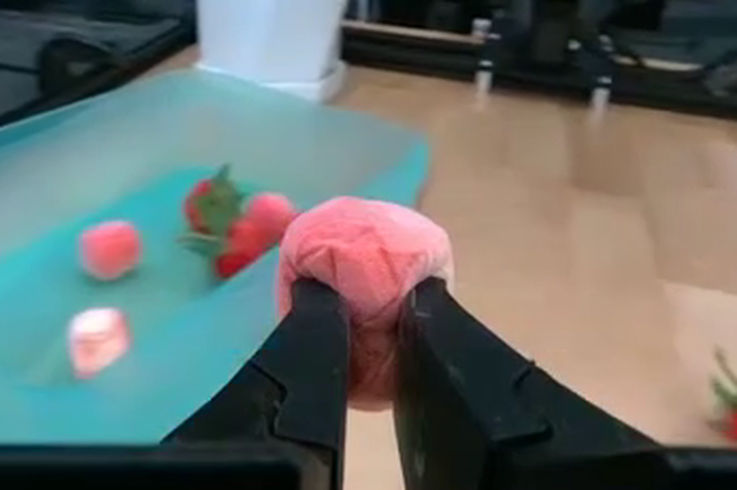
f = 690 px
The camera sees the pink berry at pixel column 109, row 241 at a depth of 35.9 cm.
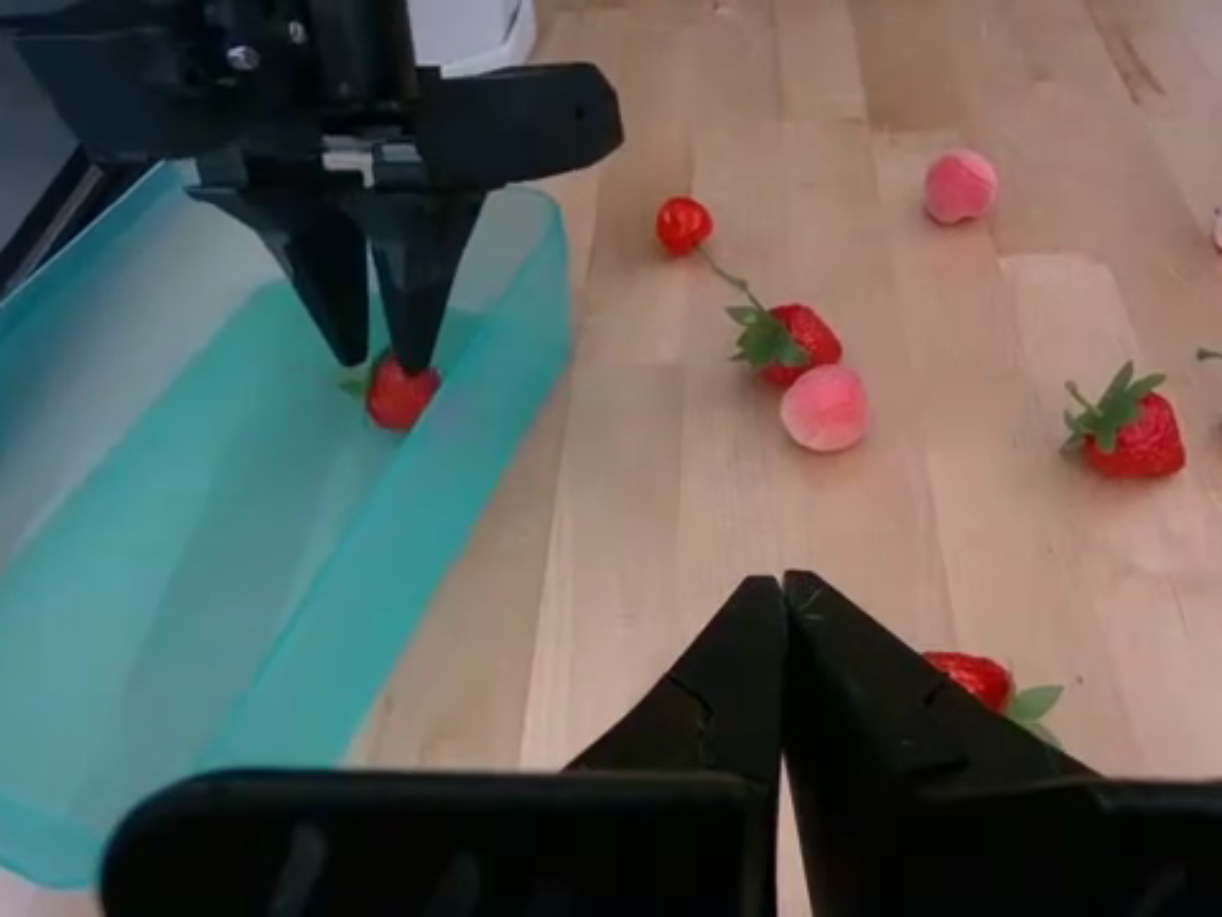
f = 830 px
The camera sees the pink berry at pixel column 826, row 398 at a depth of 30.3 cm.
